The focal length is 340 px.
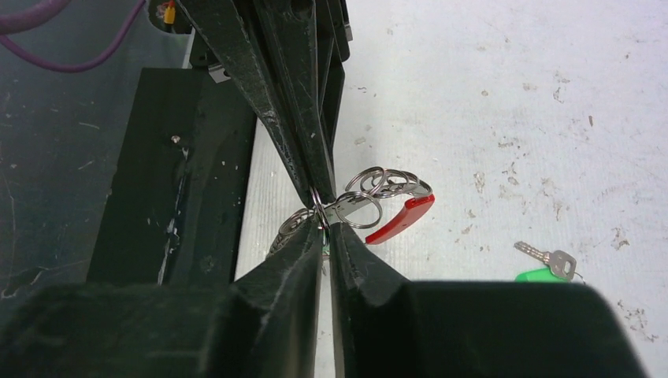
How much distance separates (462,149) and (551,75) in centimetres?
13.7

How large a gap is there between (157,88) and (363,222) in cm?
26.8

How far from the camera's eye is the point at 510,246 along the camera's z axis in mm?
311

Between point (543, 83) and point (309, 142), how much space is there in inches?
13.29

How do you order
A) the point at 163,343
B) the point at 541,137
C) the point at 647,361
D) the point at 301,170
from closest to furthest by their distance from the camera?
the point at 163,343
the point at 301,170
the point at 647,361
the point at 541,137

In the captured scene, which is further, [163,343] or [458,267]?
[458,267]

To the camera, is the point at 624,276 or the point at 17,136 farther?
the point at 17,136

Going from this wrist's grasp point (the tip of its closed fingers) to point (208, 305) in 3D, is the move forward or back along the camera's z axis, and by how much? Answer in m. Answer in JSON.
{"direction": "back", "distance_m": 0.114}

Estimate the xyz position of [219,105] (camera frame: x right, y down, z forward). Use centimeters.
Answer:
(-12.0, -8.8, 36.4)

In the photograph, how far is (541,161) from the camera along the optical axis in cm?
33.6

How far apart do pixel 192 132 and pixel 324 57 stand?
0.240 m

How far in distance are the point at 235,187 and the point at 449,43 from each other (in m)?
0.283

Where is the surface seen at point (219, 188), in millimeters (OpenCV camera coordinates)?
(-110, 0, 336)

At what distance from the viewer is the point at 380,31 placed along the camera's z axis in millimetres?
391

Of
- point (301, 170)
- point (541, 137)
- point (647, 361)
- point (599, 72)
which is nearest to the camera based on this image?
point (301, 170)

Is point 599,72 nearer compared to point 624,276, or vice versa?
point 624,276

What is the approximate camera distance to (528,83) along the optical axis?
0.365m

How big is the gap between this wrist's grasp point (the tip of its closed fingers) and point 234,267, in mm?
194

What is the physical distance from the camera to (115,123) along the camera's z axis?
1.188 ft

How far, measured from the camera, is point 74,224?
0.327 metres

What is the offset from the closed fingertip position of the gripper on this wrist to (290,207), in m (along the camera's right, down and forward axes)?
(-0.037, 0.000, 0.180)

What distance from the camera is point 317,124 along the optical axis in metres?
0.140

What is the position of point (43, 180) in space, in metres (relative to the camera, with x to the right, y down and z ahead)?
(-0.292, -0.008, 0.343)

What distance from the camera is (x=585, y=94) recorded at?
0.359 meters

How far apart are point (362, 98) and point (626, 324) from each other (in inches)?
12.30

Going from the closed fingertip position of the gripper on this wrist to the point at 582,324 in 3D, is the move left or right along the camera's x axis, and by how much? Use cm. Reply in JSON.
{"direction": "right", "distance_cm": 2.6}

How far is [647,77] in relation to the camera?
1.192 ft
